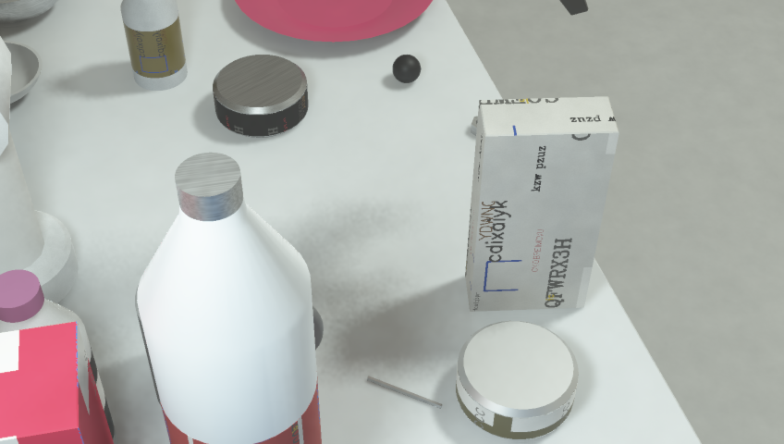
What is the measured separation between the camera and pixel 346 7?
113.9cm

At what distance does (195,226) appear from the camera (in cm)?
51.6

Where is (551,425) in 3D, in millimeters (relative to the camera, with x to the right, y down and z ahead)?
(110, 140, 772)

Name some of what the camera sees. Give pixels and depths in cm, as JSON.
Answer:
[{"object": "can", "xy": [261, 95], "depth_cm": 98.9}]

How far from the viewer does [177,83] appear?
1.05 m

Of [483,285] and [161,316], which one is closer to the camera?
[161,316]

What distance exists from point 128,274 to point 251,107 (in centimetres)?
19.0

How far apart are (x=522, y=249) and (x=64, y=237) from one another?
1.160ft

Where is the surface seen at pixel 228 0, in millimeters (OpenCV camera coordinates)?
(-169, -229, 1154)

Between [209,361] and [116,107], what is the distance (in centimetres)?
54.6

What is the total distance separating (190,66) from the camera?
1.08 meters

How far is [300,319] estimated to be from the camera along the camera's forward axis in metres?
0.56

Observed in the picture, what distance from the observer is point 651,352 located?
6.486 feet

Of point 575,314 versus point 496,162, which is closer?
point 496,162

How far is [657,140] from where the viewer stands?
7.811ft

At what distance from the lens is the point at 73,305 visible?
0.86 meters

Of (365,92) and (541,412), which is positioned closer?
(541,412)

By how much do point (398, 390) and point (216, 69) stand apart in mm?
416
